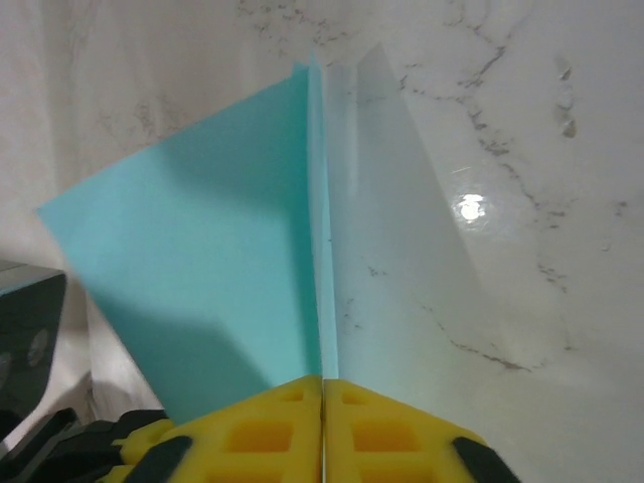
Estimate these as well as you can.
1. Distance, please: fingertips to the teal wing at pixel x=201, y=262. Reply in plain English.
6.5 cm away.
